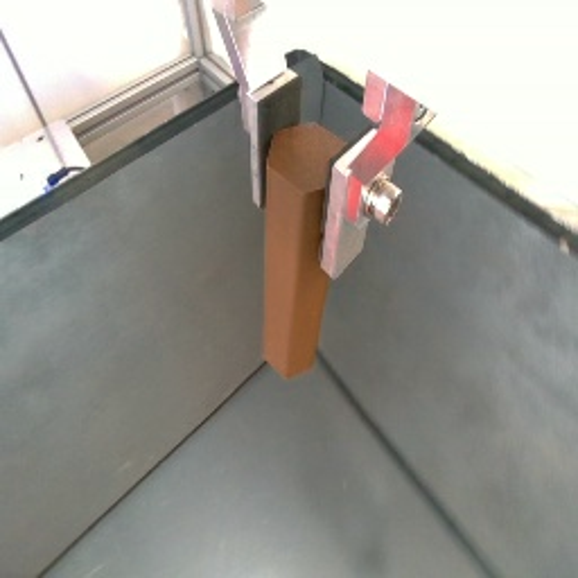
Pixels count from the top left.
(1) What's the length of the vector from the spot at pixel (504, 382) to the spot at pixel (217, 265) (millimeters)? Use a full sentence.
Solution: The actual distance between the spot at pixel (504, 382) and the spot at pixel (217, 265) is close to 283 millimeters.
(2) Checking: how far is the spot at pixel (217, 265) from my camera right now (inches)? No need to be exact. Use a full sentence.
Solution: In camera coordinates, the spot at pixel (217, 265) has a depth of 15 inches.
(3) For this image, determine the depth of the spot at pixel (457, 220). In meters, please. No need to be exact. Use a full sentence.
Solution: Relative to the camera, the spot at pixel (457, 220) sits at a depth of 0.33 meters.
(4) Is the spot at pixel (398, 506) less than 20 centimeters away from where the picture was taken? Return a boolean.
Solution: False
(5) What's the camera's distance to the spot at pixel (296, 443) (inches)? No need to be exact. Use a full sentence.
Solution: The distance between the lens and the spot at pixel (296, 443) is 15 inches.
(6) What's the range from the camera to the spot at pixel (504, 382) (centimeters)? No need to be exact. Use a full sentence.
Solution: Relative to the camera, the spot at pixel (504, 382) sits at a depth of 30 centimeters.
